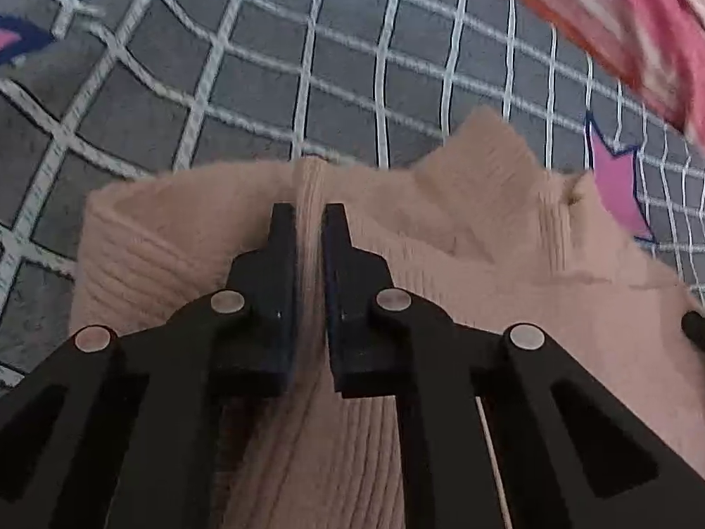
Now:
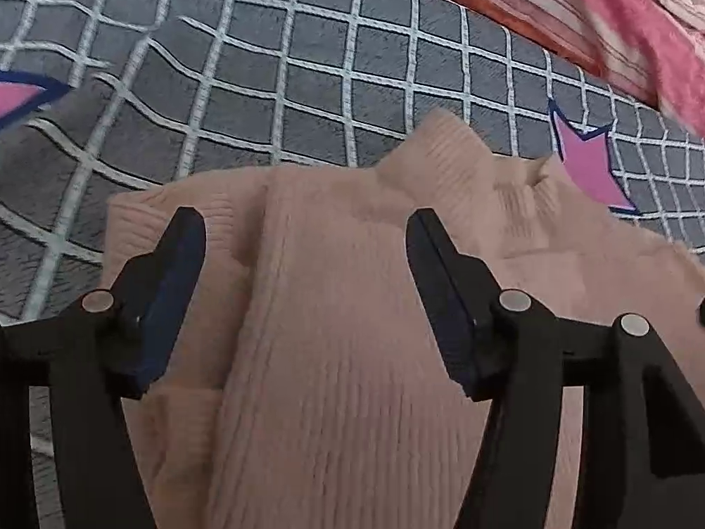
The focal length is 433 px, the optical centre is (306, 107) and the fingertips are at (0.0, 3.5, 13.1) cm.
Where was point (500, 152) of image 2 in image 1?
[538, 163]
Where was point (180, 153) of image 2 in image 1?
[181, 134]
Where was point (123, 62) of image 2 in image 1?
[121, 12]
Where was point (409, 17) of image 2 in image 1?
out of view
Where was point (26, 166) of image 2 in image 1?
out of view
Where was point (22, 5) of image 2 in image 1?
out of view
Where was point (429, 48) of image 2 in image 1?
[473, 36]
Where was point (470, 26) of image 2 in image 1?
[517, 17]
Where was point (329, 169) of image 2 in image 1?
[360, 169]
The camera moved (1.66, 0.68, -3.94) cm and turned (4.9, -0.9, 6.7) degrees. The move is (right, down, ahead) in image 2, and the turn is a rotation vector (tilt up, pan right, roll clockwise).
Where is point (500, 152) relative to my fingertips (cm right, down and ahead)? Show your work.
Same point in image 1: (538, 163)
Lens distortion: too large to triangulate
Depth ≈ 27.7 cm
Right of the camera ≈ 13.4 cm
Down from the camera ≈ 3.1 cm
Offset = (right, down, depth) − fingertips = (13.4, 3.1, 27.7) − (0.0, 3.5, 13.1) = (13.4, -0.4, 14.6) cm
Would the fingertips close on that exact spot? no
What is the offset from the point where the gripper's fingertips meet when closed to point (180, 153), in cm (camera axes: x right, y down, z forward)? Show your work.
Same point in image 1: (181, 134)
Lens distortion: small
With the camera's turn undone = (181, 134) rotated by (-4.9, 0.9, -6.7) degrees = (193, 185)
Disparity in y = 185 − 153 = 32 px
Pixels from centre = 185 − 107 = 78 px
Depth = (focal length × move down − pixels from centre × move ahead) ÷ disparity = (433 × 0.68 − 78 × (-3.94)) ÷ 32 = (294.44 − (-307.32)) ÷ 32 = 601.76 ÷ 32 = 18.8 cm
Right of the camera ≈ -5.7 cm
Down from the camera ≈ 2.1 cm
Offset = (right, down, depth) − fingertips = (-5.7, 2.1, 18.8) − (0.0, 3.5, 13.1) = (-5.7, -1.4, 5.7) cm
Would the fingertips close on that exact spot? no
